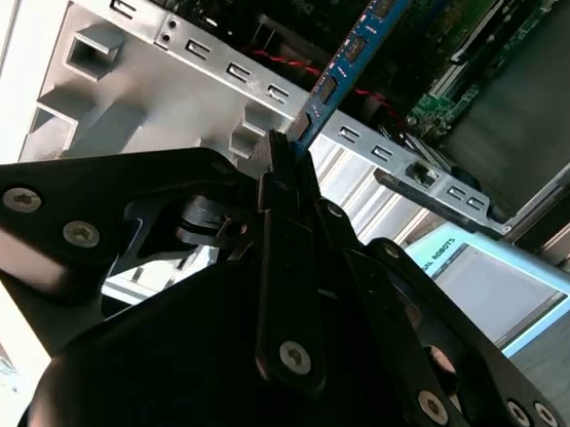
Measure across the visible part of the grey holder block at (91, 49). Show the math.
True size ≈ 3.8 cm
Edge pixels: (71, 42), (116, 58)
Size in the image = √((116 - 71)² + (58 - 42)²) = 48 px
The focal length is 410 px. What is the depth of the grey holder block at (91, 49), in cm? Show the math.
Depth = focal length × true size / size in the image = 410 × 3.8 / 48 = 32.5 cm
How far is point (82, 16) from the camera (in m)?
0.34
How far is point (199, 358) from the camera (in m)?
0.07
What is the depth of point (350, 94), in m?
0.22
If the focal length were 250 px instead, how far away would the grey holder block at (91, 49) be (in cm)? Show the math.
Depth = focal length × true size / size in the image = 250 × 3.8 / 48 = 19.8 cm
